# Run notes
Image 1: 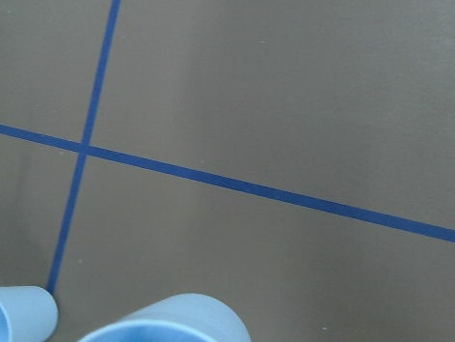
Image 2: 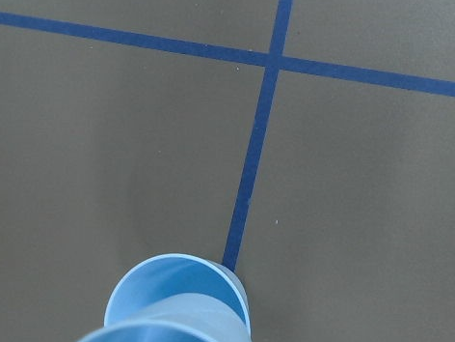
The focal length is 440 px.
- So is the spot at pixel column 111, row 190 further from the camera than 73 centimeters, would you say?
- No
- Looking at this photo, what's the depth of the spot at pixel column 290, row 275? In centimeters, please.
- Approximately 30.2 centimeters
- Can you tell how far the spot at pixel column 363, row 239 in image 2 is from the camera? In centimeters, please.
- Approximately 29.8 centimeters
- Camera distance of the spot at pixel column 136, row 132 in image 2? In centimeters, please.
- Approximately 33.1 centimeters
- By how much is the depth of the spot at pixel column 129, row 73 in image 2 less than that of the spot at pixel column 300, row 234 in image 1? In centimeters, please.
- 6.8 centimeters
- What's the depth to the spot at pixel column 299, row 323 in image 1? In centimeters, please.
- Approximately 39.8 centimeters
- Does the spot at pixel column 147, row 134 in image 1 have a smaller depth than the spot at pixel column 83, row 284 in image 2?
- No
